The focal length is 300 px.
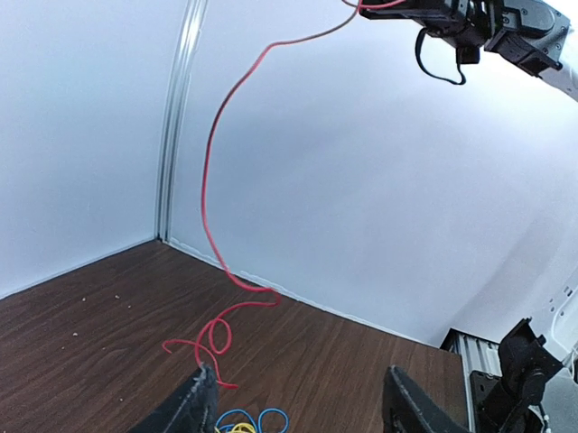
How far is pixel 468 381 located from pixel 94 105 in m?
0.81

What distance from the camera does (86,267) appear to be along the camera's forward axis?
48.9 cm

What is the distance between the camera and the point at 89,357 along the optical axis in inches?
12.04

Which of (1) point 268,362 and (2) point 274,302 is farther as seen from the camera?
(2) point 274,302

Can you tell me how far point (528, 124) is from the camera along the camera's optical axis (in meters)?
0.40

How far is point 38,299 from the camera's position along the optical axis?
36.2cm

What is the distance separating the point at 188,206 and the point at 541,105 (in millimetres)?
764

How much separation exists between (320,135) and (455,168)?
0.25 metres

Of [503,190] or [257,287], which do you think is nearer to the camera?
[503,190]

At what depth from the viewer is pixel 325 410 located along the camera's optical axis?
0.33 m

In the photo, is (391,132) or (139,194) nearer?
(391,132)

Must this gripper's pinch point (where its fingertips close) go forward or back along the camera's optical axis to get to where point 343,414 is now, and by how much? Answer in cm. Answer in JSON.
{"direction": "forward", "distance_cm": 23.1}

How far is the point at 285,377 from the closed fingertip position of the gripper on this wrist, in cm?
31.5

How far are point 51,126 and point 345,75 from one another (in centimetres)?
52.4

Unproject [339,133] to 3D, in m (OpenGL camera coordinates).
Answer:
(0.076, 0.167, -0.527)

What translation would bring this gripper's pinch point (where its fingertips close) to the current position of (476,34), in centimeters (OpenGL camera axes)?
(16.6, 23.0, -11.7)

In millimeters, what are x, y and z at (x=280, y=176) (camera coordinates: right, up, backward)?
(-32, 96, -588)

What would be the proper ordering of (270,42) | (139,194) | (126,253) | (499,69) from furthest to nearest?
1. (139,194)
2. (126,253)
3. (270,42)
4. (499,69)

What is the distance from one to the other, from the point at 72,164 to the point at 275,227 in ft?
1.38

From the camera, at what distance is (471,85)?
419mm

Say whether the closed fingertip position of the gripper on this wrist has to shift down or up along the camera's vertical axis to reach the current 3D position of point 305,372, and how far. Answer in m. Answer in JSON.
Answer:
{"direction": "down", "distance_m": 0.150}

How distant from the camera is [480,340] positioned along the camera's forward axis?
0.51 metres

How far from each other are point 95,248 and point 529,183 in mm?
843

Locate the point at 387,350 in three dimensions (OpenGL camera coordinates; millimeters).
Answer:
(151, -207, -461)

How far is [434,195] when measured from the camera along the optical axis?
49.0cm

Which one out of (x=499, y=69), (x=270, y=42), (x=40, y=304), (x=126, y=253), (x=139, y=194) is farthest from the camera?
(x=139, y=194)

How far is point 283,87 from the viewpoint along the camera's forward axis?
0.54 metres
